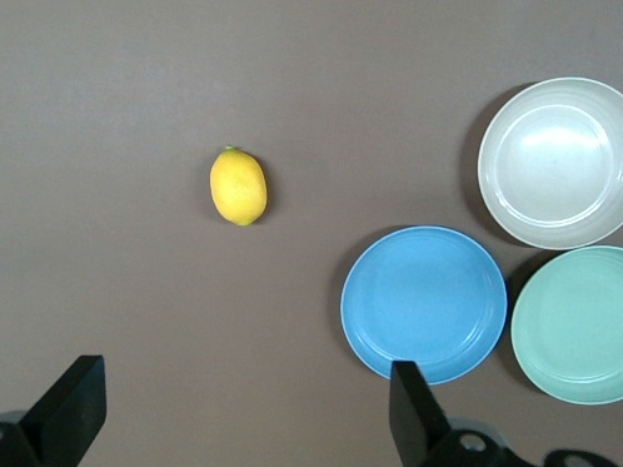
estimated width of the small oval yellow lemon: 2.5 in
distance camera to the small oval yellow lemon: 20.8 in
